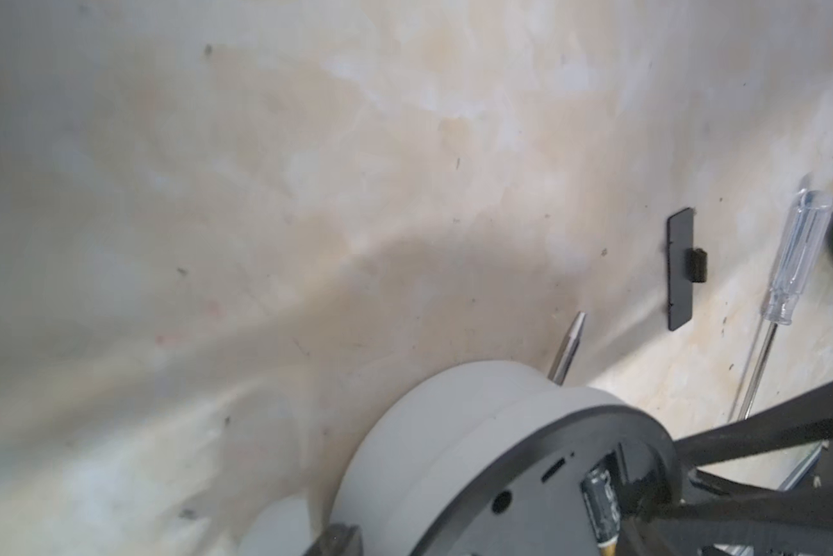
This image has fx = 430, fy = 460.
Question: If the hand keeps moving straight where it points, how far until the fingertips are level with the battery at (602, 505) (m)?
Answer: ~0.020 metres

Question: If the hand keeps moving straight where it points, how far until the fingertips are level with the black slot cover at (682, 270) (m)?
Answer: ~0.117 metres

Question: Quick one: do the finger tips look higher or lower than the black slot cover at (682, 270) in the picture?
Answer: lower

